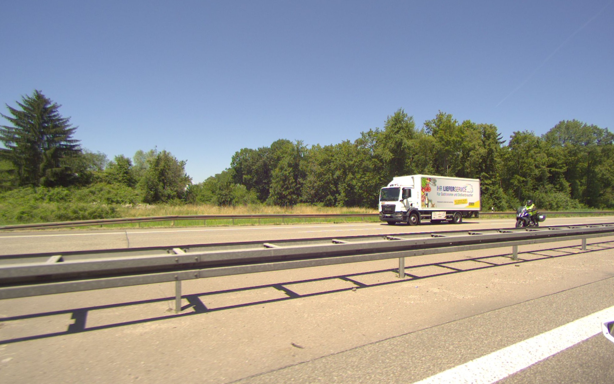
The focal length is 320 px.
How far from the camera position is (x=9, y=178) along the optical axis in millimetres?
46581

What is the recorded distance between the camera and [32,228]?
656 inches

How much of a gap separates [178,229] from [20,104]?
148ft

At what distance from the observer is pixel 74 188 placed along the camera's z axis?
4678 cm

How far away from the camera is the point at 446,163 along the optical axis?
216 feet

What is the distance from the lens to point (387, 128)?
5417 centimetres

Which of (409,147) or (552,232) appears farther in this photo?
(409,147)

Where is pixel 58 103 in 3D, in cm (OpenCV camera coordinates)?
(-3644, -1242, 4699)

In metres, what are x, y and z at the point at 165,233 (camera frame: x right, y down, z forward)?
(-6.21, 1.77, 14.03)

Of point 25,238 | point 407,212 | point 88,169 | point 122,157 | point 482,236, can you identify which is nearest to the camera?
point 482,236

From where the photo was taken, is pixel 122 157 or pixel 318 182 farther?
pixel 318 182

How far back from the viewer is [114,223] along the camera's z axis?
19.4 meters

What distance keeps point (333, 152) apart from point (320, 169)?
17.6ft

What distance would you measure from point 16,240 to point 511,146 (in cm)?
8770

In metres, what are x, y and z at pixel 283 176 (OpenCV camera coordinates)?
(-5.20, -3.39, 72.80)

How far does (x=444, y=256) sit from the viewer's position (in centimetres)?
800

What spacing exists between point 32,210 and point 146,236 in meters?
19.8

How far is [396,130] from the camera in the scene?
5532 centimetres

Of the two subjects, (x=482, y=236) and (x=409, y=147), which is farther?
(x=409, y=147)

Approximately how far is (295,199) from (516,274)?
68.6m

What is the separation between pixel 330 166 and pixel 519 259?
219 ft

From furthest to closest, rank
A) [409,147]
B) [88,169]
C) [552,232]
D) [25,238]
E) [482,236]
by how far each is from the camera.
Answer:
[409,147]
[88,169]
[25,238]
[552,232]
[482,236]

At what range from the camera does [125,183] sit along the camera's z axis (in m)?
51.8
